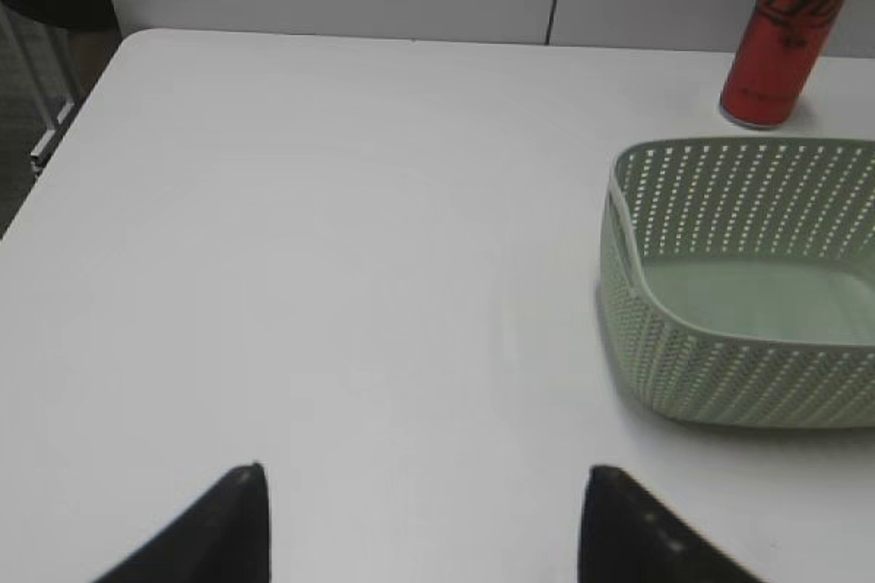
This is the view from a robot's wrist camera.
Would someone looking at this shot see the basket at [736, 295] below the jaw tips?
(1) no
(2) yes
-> 1
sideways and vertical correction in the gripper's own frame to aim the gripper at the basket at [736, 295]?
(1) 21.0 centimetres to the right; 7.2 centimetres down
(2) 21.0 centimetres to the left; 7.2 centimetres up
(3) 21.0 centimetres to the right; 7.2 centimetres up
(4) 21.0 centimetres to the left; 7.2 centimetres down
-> 1
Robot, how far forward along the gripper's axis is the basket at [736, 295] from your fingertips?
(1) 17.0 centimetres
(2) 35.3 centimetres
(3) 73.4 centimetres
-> 2
